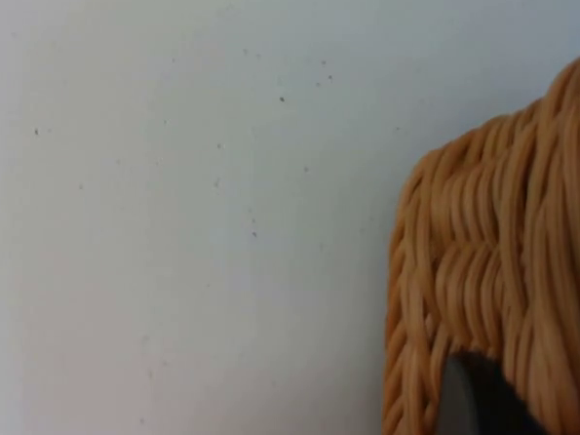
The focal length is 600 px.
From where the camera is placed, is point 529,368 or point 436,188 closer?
point 529,368

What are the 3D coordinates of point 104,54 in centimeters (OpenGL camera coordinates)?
(-5.3, 4.6, -17.2)

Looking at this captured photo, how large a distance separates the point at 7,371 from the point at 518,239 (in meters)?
0.129

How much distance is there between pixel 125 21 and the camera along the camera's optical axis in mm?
176

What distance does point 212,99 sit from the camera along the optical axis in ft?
0.621

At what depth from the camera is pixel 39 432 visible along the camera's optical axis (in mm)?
160

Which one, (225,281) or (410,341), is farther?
(225,281)

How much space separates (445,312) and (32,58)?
0.408 ft

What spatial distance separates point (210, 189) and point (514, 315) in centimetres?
10.6

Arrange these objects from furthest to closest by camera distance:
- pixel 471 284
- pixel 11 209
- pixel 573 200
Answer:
pixel 11 209
pixel 471 284
pixel 573 200

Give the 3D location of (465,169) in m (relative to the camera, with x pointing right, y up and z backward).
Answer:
(0.042, 0.012, -0.145)

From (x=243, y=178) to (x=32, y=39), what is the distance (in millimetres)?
70

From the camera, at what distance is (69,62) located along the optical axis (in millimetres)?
166

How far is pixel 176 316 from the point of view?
0.589ft

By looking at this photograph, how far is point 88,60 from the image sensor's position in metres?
0.169

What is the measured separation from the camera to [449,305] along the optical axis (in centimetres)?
12.9

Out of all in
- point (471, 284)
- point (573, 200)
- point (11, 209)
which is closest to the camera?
point (573, 200)

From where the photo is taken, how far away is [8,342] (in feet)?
0.513

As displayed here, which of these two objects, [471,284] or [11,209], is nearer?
[471,284]

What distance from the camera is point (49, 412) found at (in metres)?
0.161

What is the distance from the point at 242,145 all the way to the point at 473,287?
0.308 feet

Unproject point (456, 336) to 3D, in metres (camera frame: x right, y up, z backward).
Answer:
(0.036, -0.026, -0.129)
